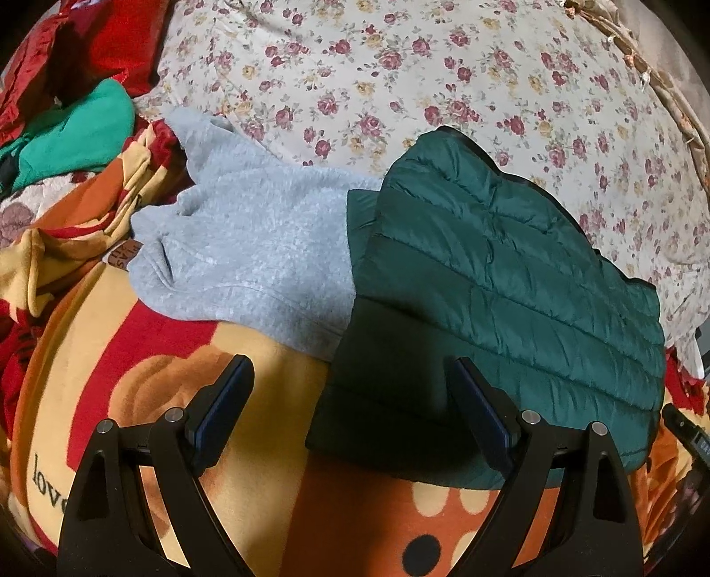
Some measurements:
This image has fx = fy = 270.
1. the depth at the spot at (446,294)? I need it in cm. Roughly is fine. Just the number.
15
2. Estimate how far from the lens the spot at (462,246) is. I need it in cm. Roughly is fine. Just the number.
16
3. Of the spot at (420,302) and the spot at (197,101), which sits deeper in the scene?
spot at (197,101)
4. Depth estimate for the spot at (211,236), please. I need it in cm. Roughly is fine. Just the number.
23
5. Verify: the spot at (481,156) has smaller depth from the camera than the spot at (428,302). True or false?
false
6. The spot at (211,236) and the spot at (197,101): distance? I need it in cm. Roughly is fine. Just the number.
26
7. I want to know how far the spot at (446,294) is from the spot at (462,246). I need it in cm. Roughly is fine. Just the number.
4
